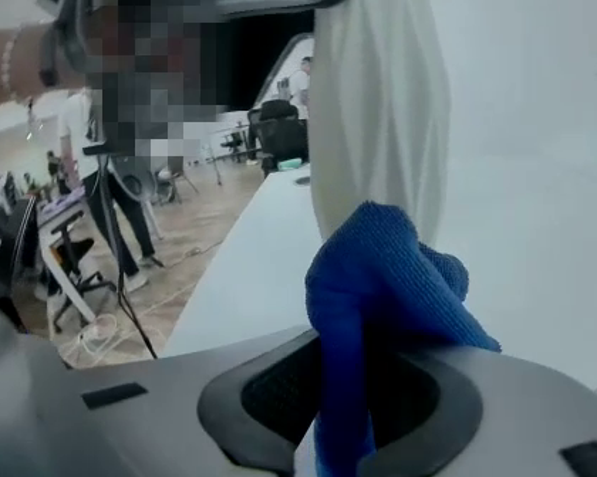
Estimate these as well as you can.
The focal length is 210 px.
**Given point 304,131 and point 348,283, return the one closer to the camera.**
point 348,283

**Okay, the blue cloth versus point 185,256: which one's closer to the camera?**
the blue cloth

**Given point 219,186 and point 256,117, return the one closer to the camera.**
point 256,117

